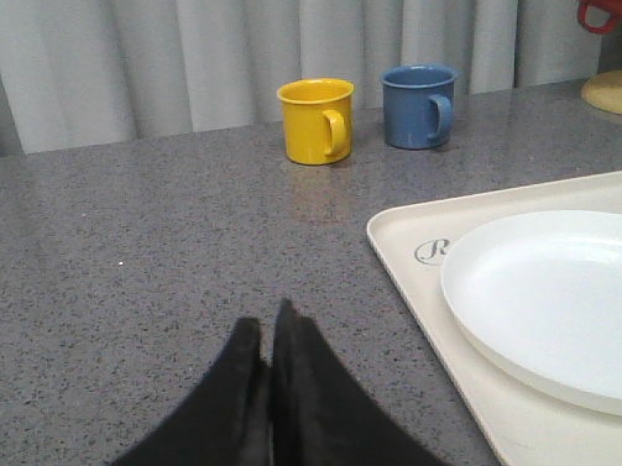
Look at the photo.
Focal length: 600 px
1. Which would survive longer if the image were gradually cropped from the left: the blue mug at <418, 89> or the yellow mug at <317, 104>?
the blue mug
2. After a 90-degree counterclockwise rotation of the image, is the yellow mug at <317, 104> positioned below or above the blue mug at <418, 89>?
below
